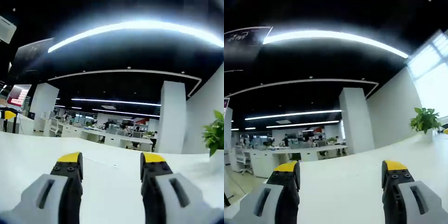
What is the depth value of the white pillar at pixel (354, 121)? -> 274 centimetres
I'd like the distance from the camera to pixel (278, 152). -> 205 centimetres
Could you check which is nearer to the camera, pixel (396, 60) or pixel (343, 116)? -> Pixel (396, 60)
Quick one: pixel (385, 124) nearer the lens than pixel (262, 125)? -> Yes
